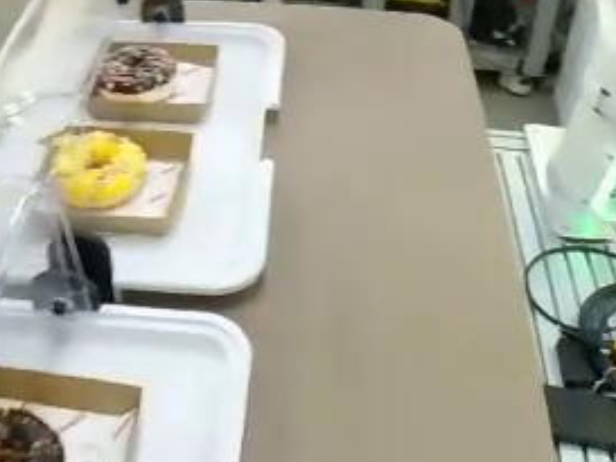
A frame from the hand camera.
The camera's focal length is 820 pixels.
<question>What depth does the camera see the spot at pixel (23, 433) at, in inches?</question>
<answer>21.5 inches</answer>
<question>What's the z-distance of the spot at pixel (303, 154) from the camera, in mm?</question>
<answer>856 millimetres</answer>
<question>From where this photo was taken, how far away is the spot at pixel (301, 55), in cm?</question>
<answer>100.3 centimetres</answer>
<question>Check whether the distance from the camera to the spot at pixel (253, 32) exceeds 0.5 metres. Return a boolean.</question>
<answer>True</answer>
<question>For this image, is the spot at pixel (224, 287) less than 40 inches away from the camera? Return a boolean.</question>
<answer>True</answer>
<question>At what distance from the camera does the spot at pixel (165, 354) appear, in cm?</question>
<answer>63.6 centimetres</answer>
